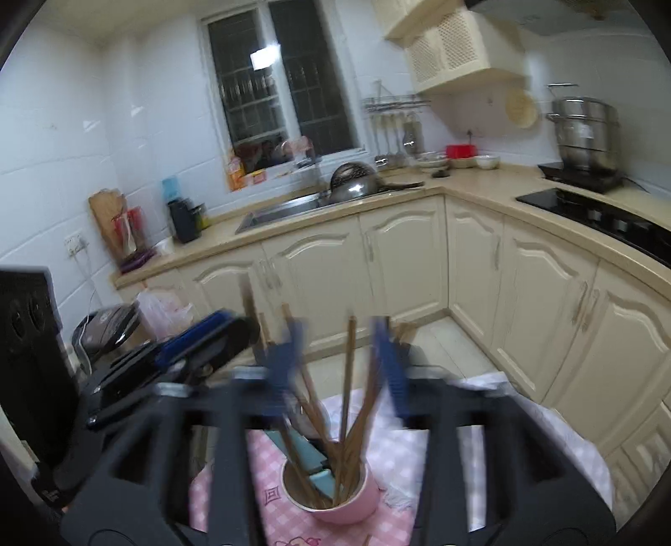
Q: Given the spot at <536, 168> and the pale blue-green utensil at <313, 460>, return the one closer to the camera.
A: the pale blue-green utensil at <313, 460>
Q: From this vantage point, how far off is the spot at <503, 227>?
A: 778 mm
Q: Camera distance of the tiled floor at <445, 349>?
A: 1228 mm
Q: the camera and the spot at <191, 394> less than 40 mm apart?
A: no
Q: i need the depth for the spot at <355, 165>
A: 1344 mm
